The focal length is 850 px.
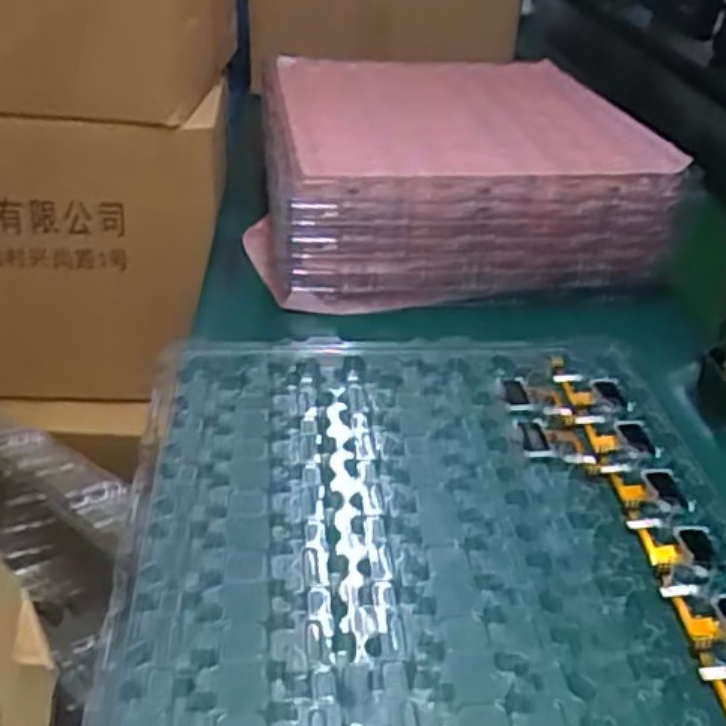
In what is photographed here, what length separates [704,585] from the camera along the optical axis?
1.290 ft

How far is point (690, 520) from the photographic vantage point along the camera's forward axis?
1.414 ft

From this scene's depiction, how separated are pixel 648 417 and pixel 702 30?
1321 millimetres

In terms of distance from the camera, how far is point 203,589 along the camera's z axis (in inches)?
14.82

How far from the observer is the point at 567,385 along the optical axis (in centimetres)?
54.3

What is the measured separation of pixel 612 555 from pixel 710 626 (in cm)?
5.3

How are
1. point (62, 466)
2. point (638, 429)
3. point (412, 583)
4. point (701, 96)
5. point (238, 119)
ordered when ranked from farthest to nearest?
point (701, 96), point (238, 119), point (62, 466), point (638, 429), point (412, 583)

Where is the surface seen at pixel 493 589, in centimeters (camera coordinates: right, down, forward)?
(6.0, 10.4, 38.6)

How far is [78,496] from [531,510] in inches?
11.86

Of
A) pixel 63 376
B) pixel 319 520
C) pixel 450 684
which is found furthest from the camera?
pixel 63 376

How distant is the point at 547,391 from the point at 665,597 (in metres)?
0.17

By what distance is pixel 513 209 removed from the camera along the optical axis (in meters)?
0.62

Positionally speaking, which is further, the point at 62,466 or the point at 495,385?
the point at 62,466

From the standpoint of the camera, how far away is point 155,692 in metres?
0.33

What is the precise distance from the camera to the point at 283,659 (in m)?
0.35

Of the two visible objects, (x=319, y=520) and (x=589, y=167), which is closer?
(x=319, y=520)

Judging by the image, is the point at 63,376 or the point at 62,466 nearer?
the point at 62,466

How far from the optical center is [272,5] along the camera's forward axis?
3.625 feet

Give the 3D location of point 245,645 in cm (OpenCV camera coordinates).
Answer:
(-5.0, 12.1, 35.6)

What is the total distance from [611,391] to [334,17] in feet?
2.55

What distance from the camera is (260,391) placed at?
1.691ft

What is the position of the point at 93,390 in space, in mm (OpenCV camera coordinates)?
(-258, 26, 811)

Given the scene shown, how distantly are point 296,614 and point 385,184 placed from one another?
13.17 inches
